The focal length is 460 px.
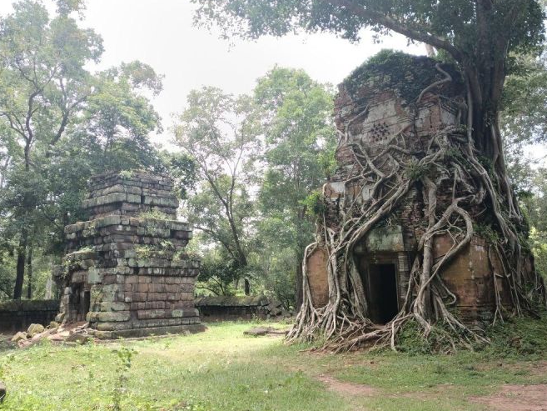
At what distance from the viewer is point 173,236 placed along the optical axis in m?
14.2

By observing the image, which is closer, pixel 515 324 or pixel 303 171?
pixel 515 324

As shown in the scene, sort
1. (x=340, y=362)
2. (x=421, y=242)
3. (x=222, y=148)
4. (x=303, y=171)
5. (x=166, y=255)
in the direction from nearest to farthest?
(x=340, y=362)
(x=421, y=242)
(x=166, y=255)
(x=303, y=171)
(x=222, y=148)

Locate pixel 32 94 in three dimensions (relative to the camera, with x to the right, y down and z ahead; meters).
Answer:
(-9.97, -4.60, 19.16)

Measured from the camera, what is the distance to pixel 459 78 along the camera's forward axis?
36.3 ft

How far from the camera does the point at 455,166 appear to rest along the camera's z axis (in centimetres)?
980

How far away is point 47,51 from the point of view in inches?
717

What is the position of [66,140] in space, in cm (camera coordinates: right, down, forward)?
(-877, -276, 1958)

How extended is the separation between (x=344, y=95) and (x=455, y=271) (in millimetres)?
5560

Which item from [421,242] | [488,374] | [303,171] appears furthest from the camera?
[303,171]

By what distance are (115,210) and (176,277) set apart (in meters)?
2.61

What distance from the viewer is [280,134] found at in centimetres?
2117

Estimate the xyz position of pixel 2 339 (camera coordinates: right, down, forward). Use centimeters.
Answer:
(-640, 315, 1111)

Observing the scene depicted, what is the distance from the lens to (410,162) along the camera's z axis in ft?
33.1

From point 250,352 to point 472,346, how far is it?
13.8 ft

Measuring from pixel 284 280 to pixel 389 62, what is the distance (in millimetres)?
15010

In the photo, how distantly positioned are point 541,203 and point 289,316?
12.2 meters

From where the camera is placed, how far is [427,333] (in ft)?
26.9

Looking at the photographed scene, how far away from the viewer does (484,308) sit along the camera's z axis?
337 inches

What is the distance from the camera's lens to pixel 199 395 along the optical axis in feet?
18.1

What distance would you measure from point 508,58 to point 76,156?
15.2 meters

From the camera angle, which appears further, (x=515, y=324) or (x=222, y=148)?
(x=222, y=148)

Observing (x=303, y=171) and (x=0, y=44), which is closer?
(x=0, y=44)
